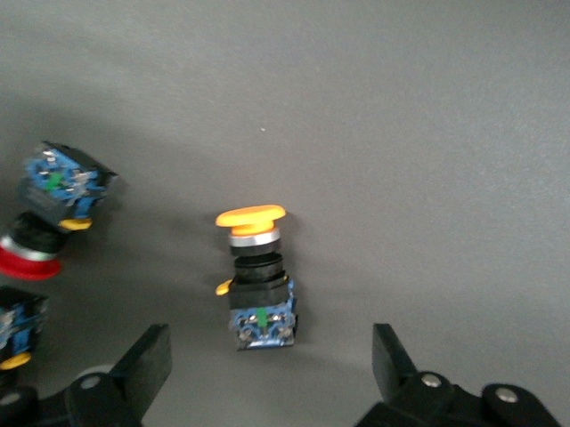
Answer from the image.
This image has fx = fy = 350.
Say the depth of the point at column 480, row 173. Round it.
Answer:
0.20 m.
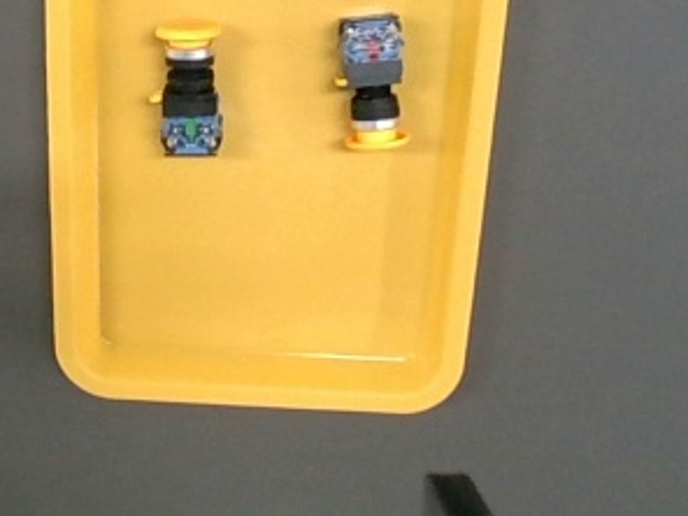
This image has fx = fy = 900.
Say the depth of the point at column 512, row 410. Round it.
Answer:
0.65 m.
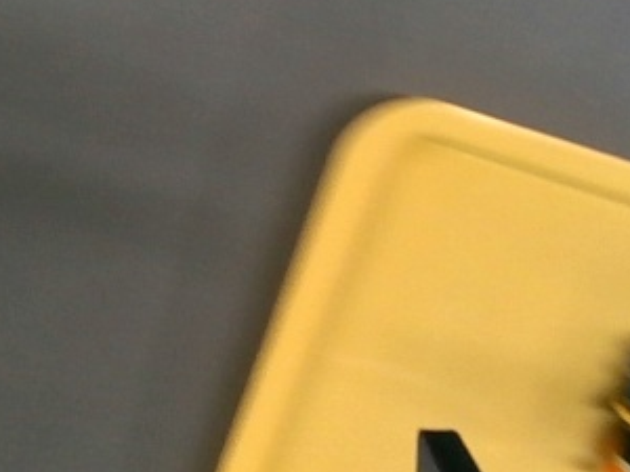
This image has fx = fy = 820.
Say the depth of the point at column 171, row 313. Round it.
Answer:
0.41 m.
